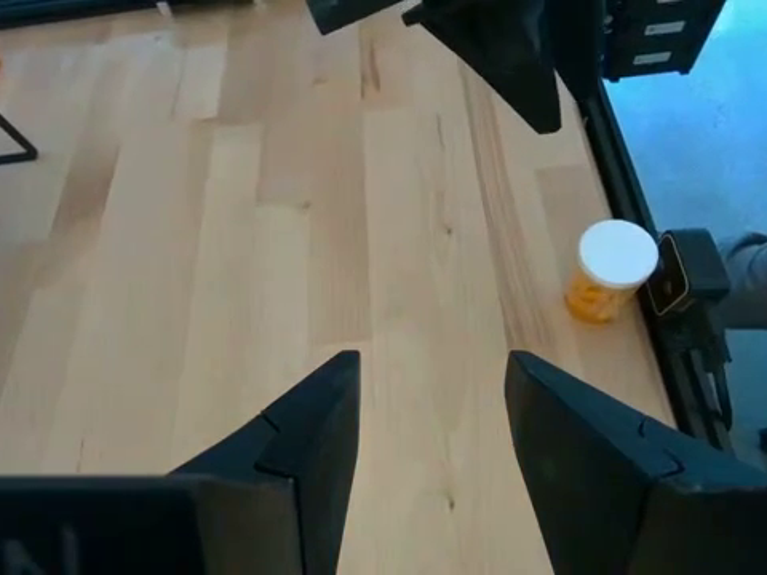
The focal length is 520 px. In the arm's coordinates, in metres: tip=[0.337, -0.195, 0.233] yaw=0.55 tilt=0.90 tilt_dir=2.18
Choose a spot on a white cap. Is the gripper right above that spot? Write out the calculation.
White cap: at (615, 241)
Going straight down, the gripper lands at: (430, 527)
Gap right in the image ≈ 0.119 m
Gap up in the image ≈ 0.151 m
Image right, in the arm's axes = (cos(yaw), sin(yaw)) = (cos(0.55), sin(0.55)) = (0.853, 0.523)
Image up, in the arm's axes = (-sin(yaw), cos(yaw)) = (-0.523, 0.853)
Move = gap right * image right + gap up * image up = 0.119 * (0.853, 0.523) + 0.151 * (-0.523, 0.853) = (0.023, 0.191) m
New position = tip + move = (0.337, -0.195) + (0.023, 0.191) = (0.360, -0.004) m
Distance to move = sqrt(0.023^2 + 0.191^2) = 0.192 m
Lined up (within 0.02 m)? 0.192 >= 0.02, so no
